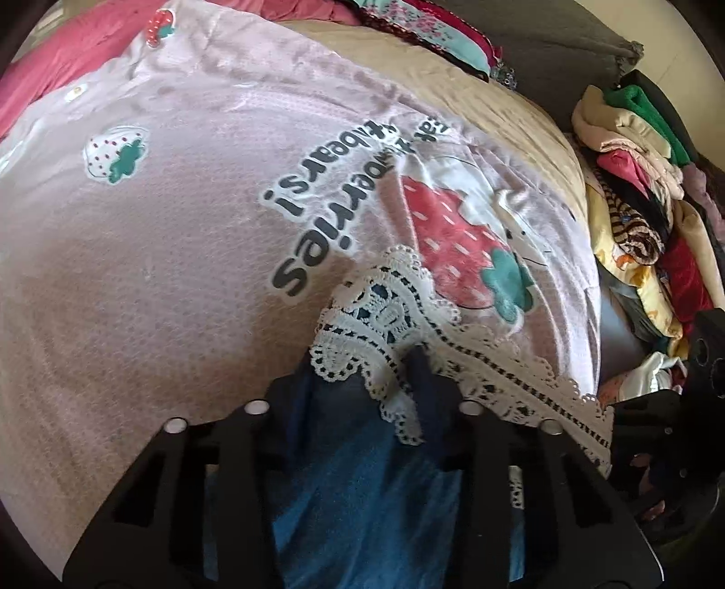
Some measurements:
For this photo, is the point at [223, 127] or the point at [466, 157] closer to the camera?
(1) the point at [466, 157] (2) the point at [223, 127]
2
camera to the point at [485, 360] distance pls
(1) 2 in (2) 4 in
2
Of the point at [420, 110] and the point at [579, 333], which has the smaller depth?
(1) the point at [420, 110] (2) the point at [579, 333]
2
